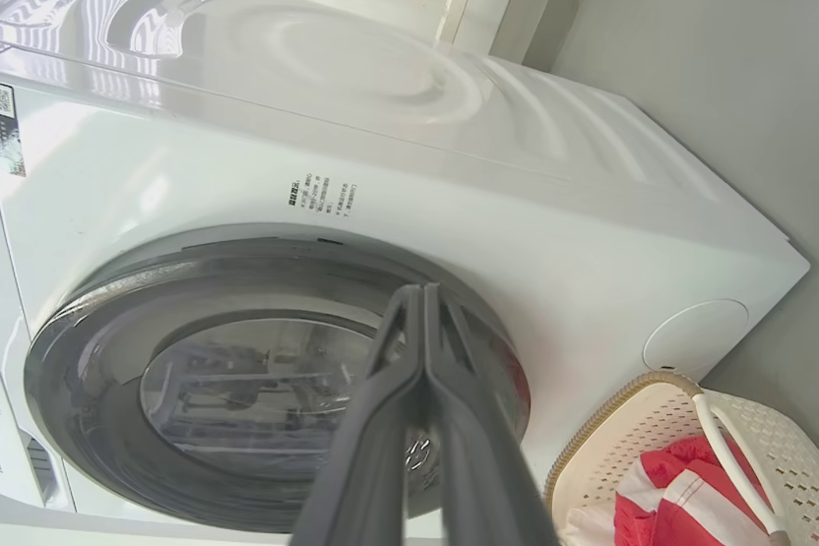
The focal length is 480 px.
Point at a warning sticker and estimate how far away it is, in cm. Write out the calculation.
Pixel: (323, 196)
Opposite edges: (290, 187), (353, 202)
Size in the image = √((353 - 290)² + (202 - 187)²) = 65 px
Actual size ≈ 5.0 cm
Depth = focal length × actual size / size in the image = 480 × 5.0 / 65 = 36.9 cm
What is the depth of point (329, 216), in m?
0.39
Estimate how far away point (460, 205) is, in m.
0.39
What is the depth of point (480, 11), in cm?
131.1
